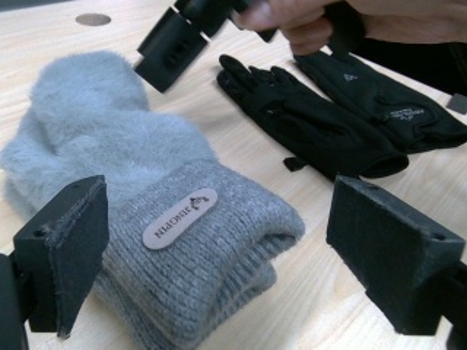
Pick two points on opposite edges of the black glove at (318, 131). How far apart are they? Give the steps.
Physical size ~ 19.7 cm
Opposite edges: (224, 68), (385, 176)
Apparent size = sqrt((385 - 224)**2 + (176 - 68)**2) = 194 px
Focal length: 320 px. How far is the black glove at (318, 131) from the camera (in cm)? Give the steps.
Distance from the camera = focal length * physical size / apparent size = 320 * 19.7 / 194 = 32.5 cm
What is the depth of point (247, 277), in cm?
14.2
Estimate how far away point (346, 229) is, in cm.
9.1
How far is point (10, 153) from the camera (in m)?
0.196
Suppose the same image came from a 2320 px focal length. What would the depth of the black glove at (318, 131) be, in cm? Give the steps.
Distance from the camera = focal length * physical size / apparent size = 2320 * 19.7 / 194 = 235.6 cm
